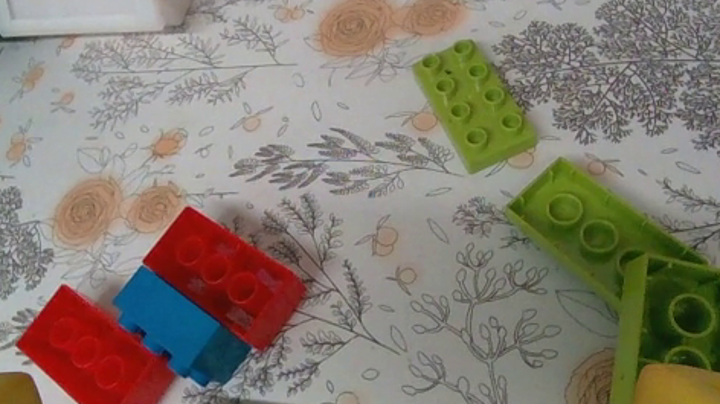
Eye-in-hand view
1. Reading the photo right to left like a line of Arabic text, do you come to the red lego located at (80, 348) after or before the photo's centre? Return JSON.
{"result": "after"}
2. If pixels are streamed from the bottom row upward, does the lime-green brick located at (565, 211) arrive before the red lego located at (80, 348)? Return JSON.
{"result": "no"}
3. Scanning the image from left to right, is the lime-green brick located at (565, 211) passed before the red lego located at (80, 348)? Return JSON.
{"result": "no"}
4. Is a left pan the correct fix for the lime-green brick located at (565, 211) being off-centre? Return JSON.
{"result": "no"}
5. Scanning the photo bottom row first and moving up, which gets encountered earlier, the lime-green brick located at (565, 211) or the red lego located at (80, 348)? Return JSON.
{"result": "the red lego"}
